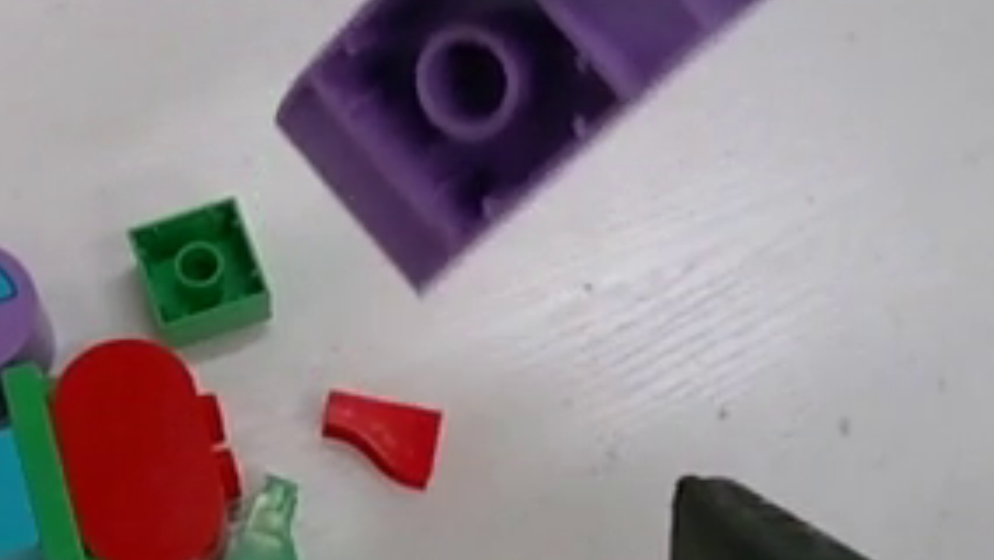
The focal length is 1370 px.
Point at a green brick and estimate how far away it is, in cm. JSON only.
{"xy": [194, 253], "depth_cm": 38.2}
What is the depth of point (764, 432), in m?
0.390
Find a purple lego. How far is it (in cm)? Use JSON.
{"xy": [456, 92], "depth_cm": 17.3}
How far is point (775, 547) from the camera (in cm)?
11.9
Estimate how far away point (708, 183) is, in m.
0.416
